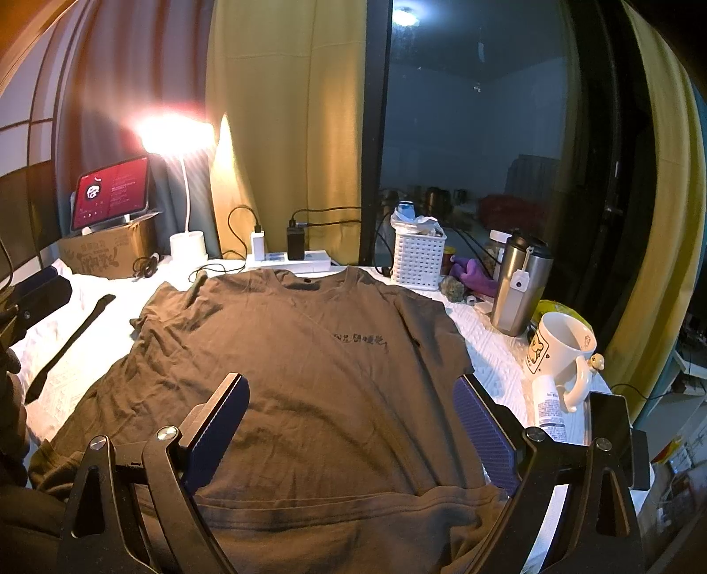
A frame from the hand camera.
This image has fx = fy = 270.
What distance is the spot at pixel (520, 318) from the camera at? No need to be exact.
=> 38cm
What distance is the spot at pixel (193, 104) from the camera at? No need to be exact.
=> 39cm
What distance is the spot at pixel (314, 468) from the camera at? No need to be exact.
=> 22cm
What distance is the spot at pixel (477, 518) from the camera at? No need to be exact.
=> 16cm
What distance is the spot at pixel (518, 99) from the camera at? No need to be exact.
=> 55cm
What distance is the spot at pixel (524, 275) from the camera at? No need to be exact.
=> 34cm
